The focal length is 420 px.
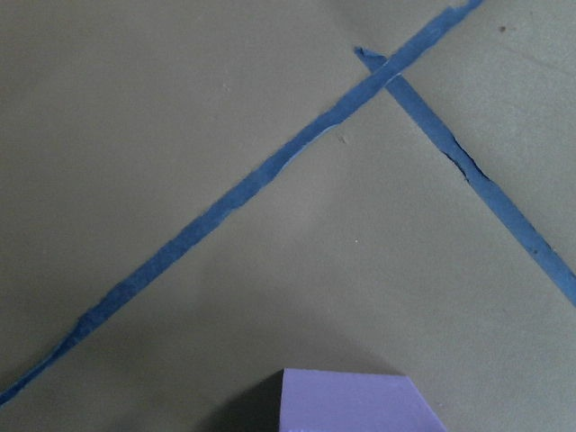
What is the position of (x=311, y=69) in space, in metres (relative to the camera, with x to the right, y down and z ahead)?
(0.011, -0.072, 0.206)

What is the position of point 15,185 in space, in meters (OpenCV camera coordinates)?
(-0.137, -0.014, 0.208)

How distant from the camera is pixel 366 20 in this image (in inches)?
8.11

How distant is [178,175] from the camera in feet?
0.68

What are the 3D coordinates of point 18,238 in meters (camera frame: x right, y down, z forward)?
(-0.135, 0.012, 0.207)

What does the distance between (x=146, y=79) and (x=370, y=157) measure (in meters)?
0.12

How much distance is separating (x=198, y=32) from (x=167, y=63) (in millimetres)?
22

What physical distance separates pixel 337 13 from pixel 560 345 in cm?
19.7

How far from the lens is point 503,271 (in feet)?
0.67

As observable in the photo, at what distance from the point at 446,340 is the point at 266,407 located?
0.09 m

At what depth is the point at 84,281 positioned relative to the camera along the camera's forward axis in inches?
8.14

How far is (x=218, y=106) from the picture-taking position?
207 mm

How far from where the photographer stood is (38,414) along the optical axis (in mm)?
206

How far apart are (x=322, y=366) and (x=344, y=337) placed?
0.058 ft

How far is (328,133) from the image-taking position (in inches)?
8.10

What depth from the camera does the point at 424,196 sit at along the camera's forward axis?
0.20m

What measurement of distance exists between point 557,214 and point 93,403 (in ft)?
0.81

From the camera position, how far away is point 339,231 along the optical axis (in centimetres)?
20.5
